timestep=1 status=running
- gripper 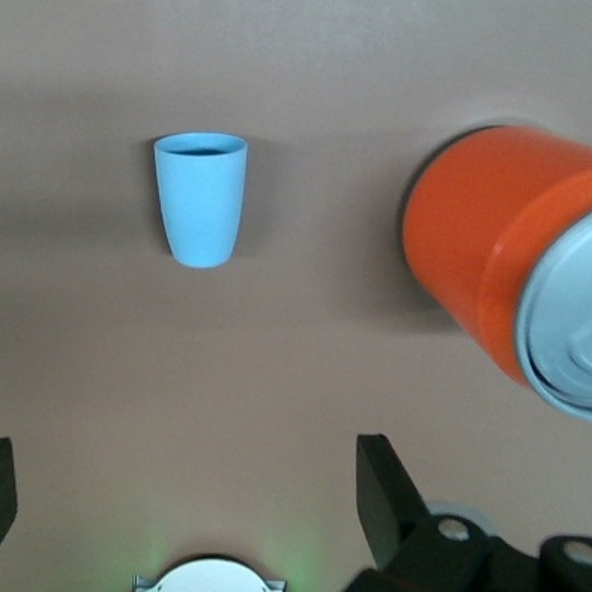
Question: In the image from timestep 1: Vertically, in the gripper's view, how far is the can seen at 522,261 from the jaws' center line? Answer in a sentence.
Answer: In tool coordinates, the vertical delta from the gripper's pointing axis to the can seen at 522,261 is 1.7 centimeters up.

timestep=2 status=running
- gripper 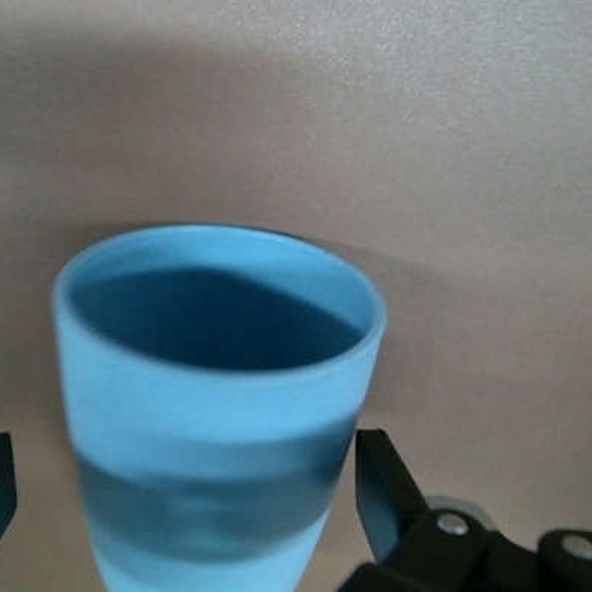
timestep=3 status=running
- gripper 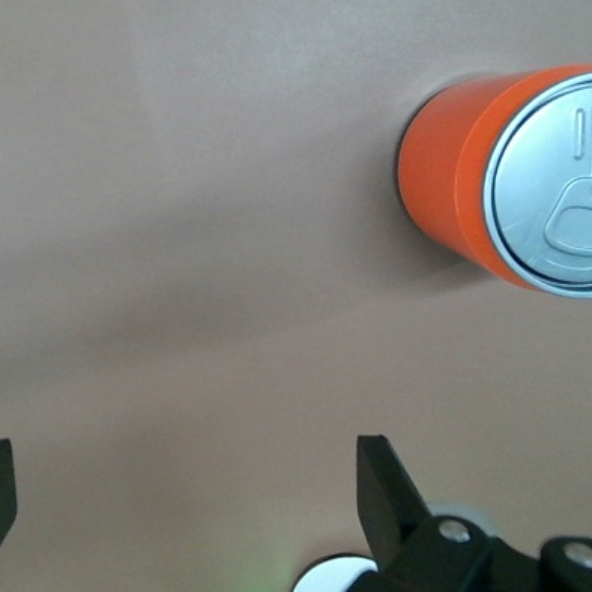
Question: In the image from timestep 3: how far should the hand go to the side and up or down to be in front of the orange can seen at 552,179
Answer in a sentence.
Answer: In the plane perpendicular to the gripper's axis, the tool must move to align with the orange can seen at 552,179 by 24.8 centimeters right and 6.9 centimeters up.

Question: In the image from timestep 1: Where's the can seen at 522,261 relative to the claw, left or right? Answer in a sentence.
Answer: Compared with the jaws, the can seen at 522,261 is off to the right.

